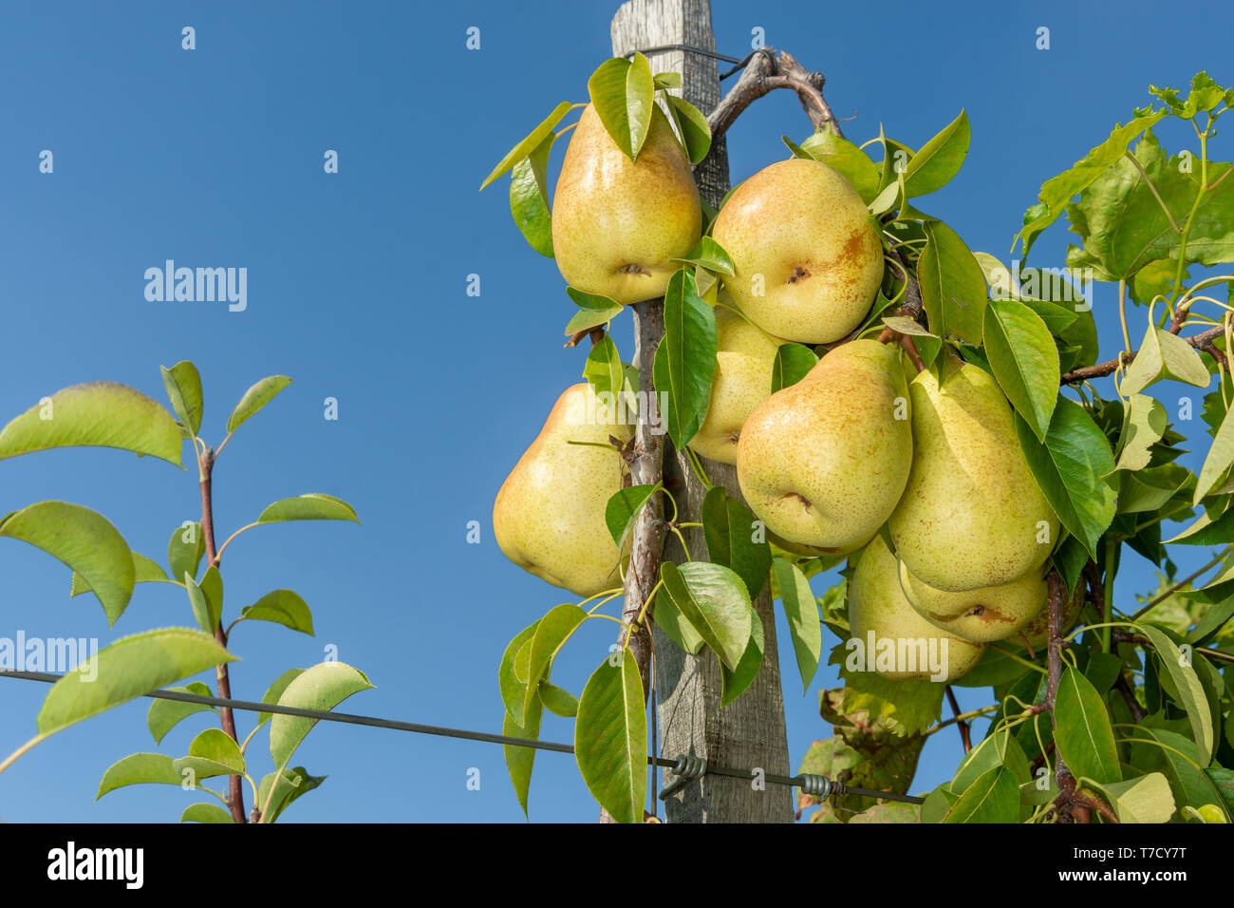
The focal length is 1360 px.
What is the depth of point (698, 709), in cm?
69.3
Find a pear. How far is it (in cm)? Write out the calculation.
Location: (969, 491)
Endpoints: (954, 372), (981, 584)
Apparent span = √((981 − 954)² + (584 − 372)²) = 214 px
Real span ≈ 9.9 cm
Depth = focal length × real span ÷ apparent span = 1360 × 9.9 ÷ 214 = 62.9 cm
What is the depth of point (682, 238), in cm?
68.6
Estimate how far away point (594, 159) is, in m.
0.69
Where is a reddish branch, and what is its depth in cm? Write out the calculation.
Location: (220, 633)
Endpoints: (205, 451), (238, 822)
Apparent span = √((238 − 205)² + (822 − 451)²) = 372 px
Real span ≈ 16.8 cm
Depth = focal length × real span ÷ apparent span = 1360 × 16.8 ÷ 372 = 61.4 cm
